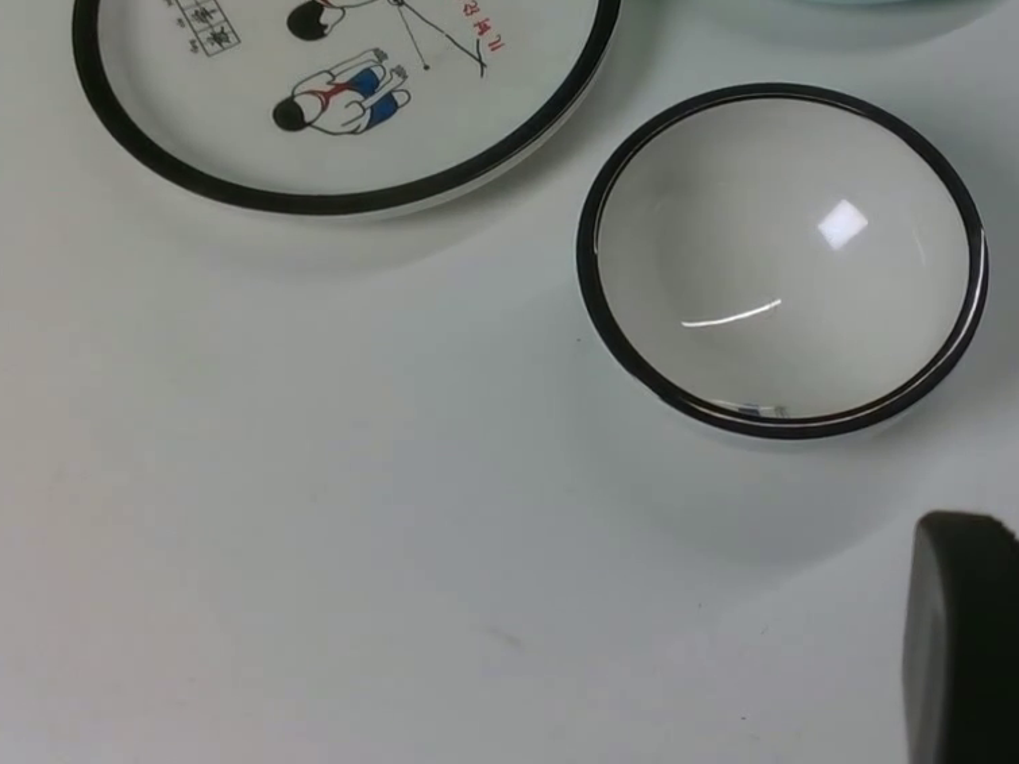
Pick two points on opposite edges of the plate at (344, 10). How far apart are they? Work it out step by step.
True span ≈ 18.7 cm
Opposite edges: (76, 4), (618, 4)
Span in the image = 618 − 76 = 542 px
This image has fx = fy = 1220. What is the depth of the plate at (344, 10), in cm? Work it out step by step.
Distance = focal length × true span ÷ span in the image = 1220 × 18.7 ÷ 542 = 42.1 cm
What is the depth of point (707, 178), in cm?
37.7
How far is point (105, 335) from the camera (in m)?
0.39
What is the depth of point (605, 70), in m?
0.43
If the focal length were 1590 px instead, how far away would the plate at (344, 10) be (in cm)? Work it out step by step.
Distance = focal length × true span ÷ span in the image = 1590 × 18.7 ÷ 542 = 54.9 cm
